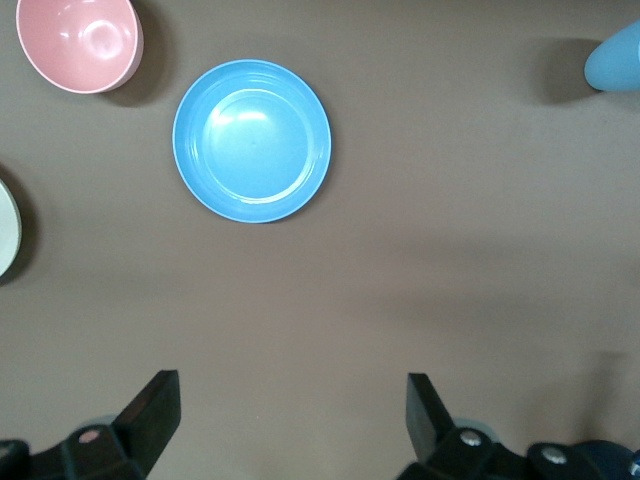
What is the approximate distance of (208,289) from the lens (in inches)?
21.63

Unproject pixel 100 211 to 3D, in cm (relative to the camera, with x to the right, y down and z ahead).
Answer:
(-30.5, -4.1, 52.8)

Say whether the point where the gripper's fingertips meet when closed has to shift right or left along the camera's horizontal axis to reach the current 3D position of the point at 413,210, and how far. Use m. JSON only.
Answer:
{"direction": "right", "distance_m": 0.132}

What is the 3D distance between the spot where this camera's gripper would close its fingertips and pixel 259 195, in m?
0.374

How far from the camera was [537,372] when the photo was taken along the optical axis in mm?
566

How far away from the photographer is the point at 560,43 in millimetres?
471

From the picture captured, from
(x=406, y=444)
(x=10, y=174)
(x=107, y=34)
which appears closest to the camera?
(x=107, y=34)

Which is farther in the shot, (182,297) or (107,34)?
(182,297)

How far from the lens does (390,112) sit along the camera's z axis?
0.492 metres

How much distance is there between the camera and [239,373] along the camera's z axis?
1.893ft

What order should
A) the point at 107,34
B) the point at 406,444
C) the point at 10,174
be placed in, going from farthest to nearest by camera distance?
the point at 406,444 → the point at 10,174 → the point at 107,34

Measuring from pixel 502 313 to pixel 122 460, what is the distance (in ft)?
1.796

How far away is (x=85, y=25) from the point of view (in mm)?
463

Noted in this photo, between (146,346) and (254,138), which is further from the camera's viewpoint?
(146,346)

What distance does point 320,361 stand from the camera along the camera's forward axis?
1.869ft

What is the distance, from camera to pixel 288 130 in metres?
0.493

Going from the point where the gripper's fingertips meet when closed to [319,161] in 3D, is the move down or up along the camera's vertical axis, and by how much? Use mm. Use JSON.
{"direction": "up", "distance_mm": 162}

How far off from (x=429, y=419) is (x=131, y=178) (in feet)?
1.687

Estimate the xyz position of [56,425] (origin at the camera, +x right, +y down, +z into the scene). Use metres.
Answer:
(-0.420, 0.291, 0.605)

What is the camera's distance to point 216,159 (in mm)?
502

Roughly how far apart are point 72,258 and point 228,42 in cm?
36.7

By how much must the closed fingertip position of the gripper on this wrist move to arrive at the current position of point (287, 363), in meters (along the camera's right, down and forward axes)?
(-0.041, 0.121, 0.408)

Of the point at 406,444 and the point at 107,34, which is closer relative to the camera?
the point at 107,34

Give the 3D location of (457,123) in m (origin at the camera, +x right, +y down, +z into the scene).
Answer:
(0.173, -0.151, 0.493)

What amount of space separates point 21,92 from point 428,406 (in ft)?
2.024

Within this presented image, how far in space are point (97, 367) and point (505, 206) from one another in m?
0.635

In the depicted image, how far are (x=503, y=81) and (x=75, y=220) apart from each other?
0.597 m
